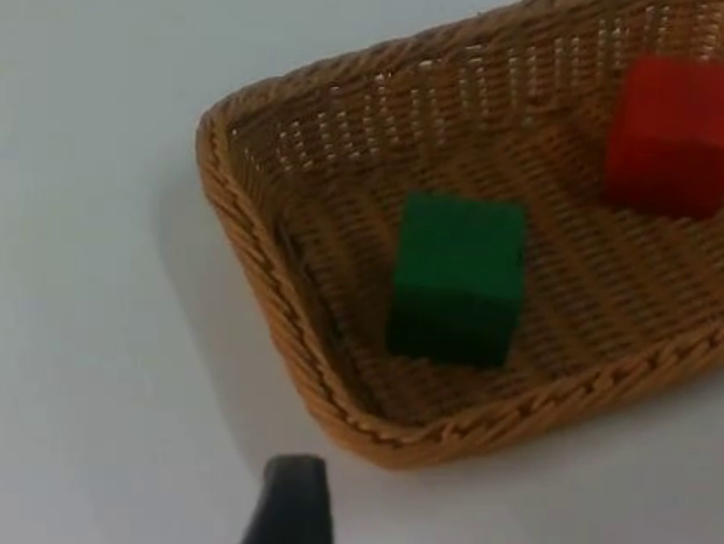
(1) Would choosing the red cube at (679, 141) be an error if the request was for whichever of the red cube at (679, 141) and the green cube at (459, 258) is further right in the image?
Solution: no
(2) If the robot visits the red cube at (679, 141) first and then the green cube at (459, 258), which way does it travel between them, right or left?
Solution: left
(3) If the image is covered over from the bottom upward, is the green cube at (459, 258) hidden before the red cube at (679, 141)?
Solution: yes
